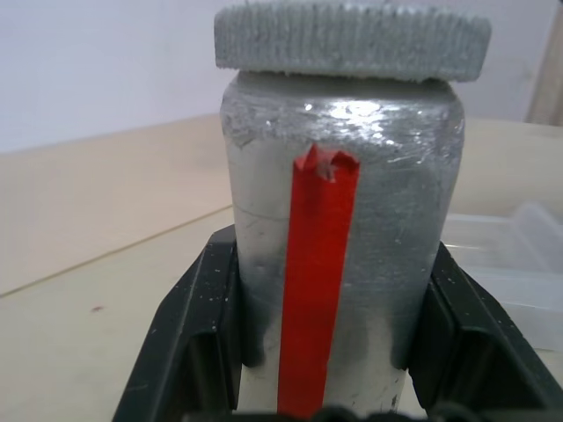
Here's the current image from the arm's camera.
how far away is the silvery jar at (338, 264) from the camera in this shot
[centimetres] The silvery jar at (338, 264) has a depth from the camera of 5.7 cm.
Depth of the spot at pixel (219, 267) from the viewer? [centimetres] The spot at pixel (219, 267) lies at roughly 7.0 cm from the camera.
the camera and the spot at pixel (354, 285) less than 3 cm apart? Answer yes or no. No
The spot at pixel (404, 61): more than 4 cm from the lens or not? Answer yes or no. Yes
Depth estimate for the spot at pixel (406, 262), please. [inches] From the lens, the spot at pixel (406, 262) is about 2.4 in away.
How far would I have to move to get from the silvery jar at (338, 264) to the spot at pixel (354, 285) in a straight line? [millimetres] The actual distance between the silvery jar at (338, 264) and the spot at pixel (354, 285) is close to 6 mm.
